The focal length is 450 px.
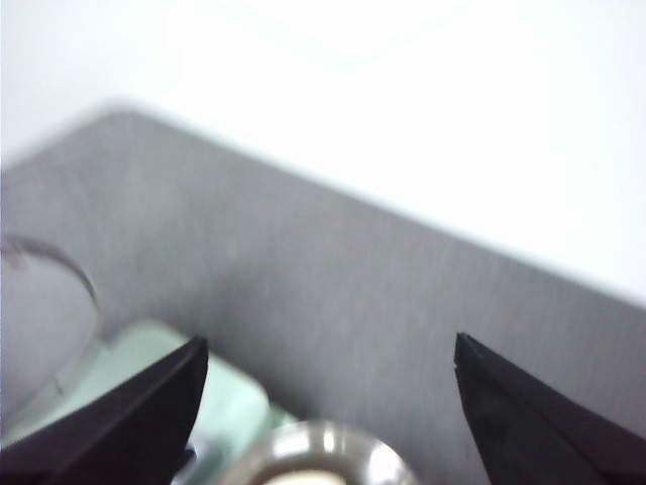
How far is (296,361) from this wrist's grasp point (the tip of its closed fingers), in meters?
0.40

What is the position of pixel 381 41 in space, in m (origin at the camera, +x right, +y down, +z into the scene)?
(0.061, -0.243, 0.559)

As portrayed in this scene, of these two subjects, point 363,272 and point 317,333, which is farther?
point 363,272

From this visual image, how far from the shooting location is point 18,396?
47.2 centimetres

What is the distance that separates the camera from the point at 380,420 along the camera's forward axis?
46.6cm

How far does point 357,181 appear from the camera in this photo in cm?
71.7

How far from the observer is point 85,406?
0.09 m

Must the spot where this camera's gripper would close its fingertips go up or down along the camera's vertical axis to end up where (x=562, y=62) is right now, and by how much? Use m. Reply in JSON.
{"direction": "up", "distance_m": 0.215}

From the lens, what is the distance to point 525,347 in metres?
0.53

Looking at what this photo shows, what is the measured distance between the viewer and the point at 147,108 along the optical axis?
2.829 feet

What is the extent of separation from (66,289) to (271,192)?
31.0 cm

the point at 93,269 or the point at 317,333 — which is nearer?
the point at 317,333

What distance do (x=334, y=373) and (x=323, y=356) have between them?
25 millimetres

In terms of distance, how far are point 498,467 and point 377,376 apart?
41.6 centimetres

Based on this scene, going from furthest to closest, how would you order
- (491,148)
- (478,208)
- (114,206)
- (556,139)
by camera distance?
1. (114,206)
2. (478,208)
3. (491,148)
4. (556,139)

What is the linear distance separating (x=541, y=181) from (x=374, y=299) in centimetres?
25.2

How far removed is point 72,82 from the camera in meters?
0.93

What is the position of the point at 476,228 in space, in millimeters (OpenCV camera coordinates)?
(210, -18, 656)

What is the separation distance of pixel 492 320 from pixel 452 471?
191mm

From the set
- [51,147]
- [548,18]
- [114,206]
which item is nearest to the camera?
[548,18]

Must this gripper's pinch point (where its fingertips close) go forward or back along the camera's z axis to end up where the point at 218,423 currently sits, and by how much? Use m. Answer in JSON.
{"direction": "forward", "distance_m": 0.247}

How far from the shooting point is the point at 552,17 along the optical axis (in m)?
0.45

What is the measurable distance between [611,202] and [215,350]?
1.611 ft

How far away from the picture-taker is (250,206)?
69.4 centimetres

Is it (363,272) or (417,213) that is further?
(417,213)

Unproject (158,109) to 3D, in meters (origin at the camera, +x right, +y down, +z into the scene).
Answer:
(-0.321, -0.245, 0.852)

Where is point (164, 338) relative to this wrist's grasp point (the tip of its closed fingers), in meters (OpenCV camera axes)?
(-0.157, 0.062, 0.303)
